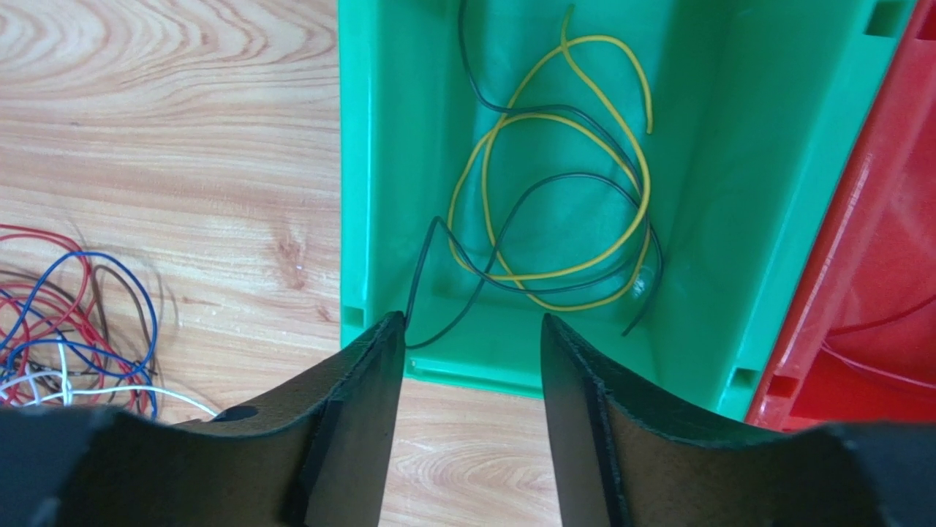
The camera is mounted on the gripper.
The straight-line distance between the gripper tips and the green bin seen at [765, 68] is 0.115 m.
